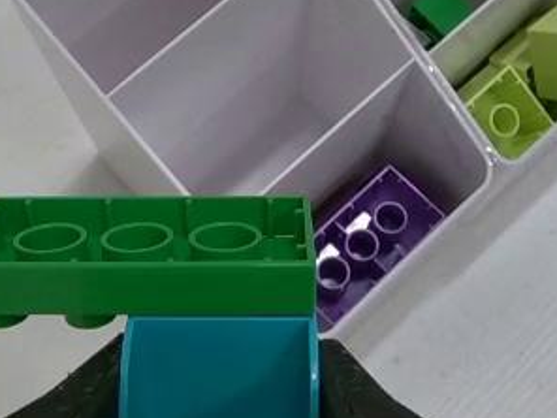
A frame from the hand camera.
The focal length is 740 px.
distance camera point (19, 253)
[1] 130 millimeters
[2] 91 millimeters
[3] 63 millimeters
[4] 44 millimeters
Answer: 1
distance camera point (527, 16)
[1] 575 millimeters
[2] 183 millimeters
[3] 325 millimeters
Answer: 3
distance camera point (95, 262)
[1] 217 millimeters
[2] 122 millimeters
Answer: 2
